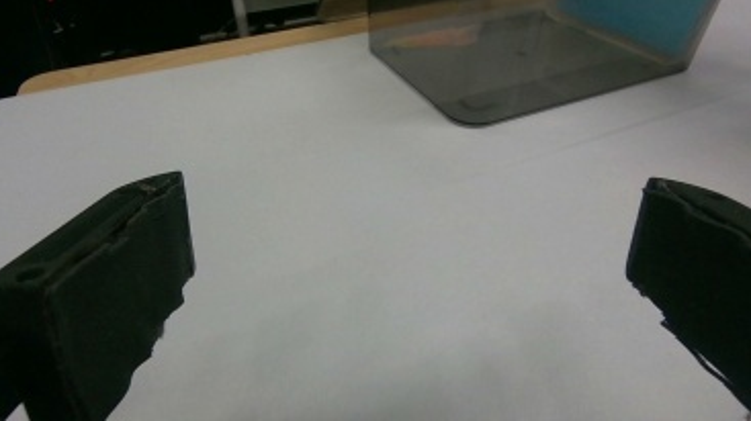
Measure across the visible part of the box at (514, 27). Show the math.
Physical size: about 25.3 cm
Edge pixels: (371, 27), (704, 27)
Apparent size = 704 - 371 = 333 px
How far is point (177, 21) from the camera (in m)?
1.604
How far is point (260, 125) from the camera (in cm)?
30.8
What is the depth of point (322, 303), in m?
0.192
